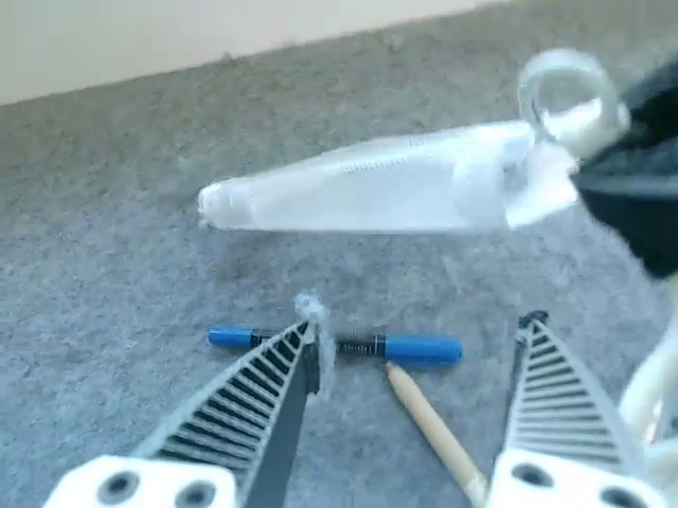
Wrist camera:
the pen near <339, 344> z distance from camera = 27.1 centimetres
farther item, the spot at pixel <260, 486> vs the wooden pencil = The wooden pencil
